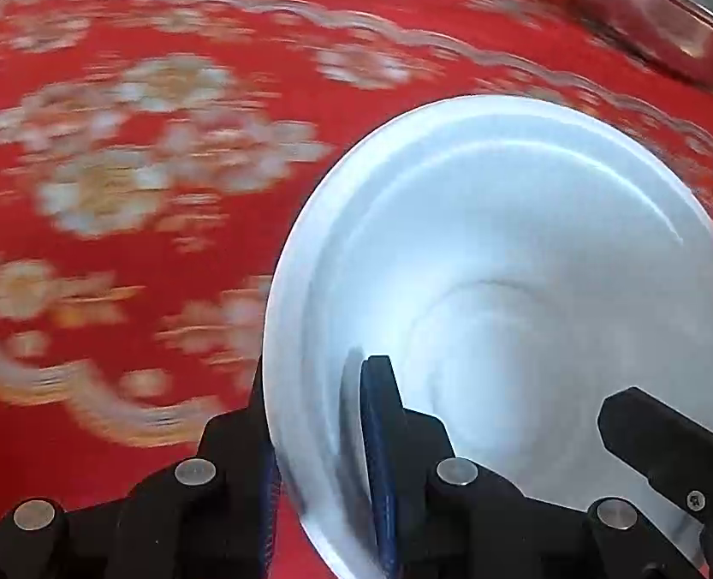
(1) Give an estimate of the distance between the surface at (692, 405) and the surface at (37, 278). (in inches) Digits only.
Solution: 9
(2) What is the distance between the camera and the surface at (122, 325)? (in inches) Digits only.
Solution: 7
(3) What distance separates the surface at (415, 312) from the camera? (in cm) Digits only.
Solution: 14
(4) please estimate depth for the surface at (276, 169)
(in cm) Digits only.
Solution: 23
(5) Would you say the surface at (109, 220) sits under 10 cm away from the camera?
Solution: No.
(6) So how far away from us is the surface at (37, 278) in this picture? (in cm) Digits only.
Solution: 18
